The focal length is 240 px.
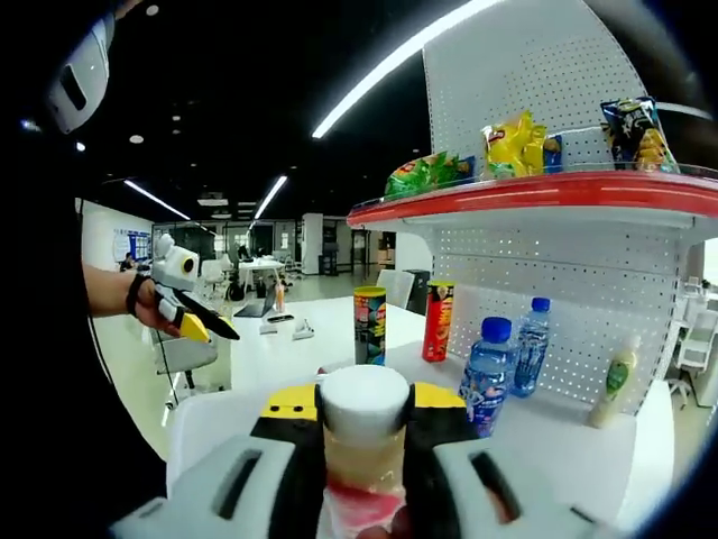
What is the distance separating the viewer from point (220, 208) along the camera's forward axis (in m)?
5.463

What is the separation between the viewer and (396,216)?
0.390m

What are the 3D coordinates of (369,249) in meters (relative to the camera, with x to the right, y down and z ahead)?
(0.007, -0.570, 6.758)

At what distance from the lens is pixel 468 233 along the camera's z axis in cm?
59.8

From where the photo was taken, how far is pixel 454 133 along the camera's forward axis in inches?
23.67

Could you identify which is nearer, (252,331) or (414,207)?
(414,207)

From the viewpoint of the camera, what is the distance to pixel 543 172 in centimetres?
33.2

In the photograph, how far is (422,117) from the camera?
2.477m

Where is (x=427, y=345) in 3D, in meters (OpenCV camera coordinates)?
(0.152, 0.196, 0.581)

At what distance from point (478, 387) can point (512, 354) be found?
6.1 centimetres

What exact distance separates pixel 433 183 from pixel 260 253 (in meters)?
6.682

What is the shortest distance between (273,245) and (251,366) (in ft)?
20.467

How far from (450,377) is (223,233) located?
6963 mm

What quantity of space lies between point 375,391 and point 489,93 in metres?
0.745

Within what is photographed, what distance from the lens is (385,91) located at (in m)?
2.005

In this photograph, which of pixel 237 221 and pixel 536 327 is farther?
pixel 237 221

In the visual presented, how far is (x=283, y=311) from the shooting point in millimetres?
1570

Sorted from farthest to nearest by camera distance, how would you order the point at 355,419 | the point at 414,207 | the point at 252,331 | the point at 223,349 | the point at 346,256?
the point at 346,256 > the point at 223,349 > the point at 252,331 > the point at 414,207 > the point at 355,419

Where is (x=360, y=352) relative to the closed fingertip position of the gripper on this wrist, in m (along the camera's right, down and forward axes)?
(-0.029, 0.113, 0.336)

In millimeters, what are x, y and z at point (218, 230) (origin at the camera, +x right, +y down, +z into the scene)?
(-4311, -1112, 5688)

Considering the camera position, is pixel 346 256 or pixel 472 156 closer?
pixel 472 156

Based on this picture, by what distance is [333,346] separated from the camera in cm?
105.4

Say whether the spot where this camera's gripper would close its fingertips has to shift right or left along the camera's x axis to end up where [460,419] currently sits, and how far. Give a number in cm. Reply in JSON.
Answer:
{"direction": "right", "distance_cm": 2.1}

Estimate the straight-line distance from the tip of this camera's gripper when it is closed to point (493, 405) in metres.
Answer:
0.221

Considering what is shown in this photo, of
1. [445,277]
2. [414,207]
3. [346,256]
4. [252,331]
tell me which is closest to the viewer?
[414,207]

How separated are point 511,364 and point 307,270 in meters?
6.716

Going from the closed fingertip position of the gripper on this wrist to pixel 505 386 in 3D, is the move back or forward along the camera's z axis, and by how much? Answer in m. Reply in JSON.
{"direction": "forward", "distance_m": 0.110}
